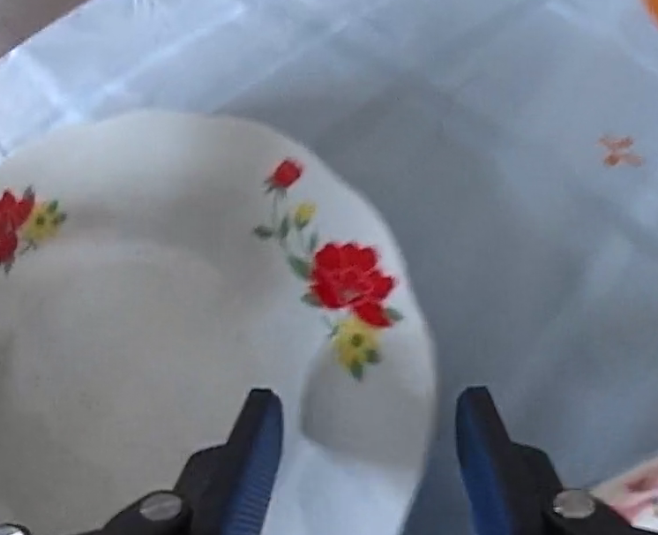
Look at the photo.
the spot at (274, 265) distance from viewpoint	6.0 in.
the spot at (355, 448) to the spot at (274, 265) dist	2.3 in.
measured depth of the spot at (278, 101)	8.3 in.
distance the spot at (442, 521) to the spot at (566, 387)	2.1 in.
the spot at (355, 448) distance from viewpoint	4.7 in.
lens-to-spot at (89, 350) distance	6.1 in.
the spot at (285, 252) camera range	5.9 in.
